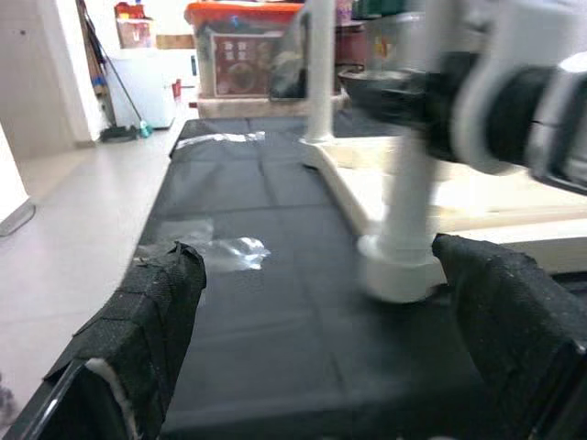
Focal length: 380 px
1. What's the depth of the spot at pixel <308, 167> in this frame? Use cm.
55.8 cm
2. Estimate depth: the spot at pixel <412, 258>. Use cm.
24.5 cm
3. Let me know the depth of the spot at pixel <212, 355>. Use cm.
22.4 cm
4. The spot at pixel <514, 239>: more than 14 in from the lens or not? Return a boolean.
false
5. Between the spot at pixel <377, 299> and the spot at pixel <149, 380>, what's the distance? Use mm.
227 mm
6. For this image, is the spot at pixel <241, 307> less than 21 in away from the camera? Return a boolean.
true
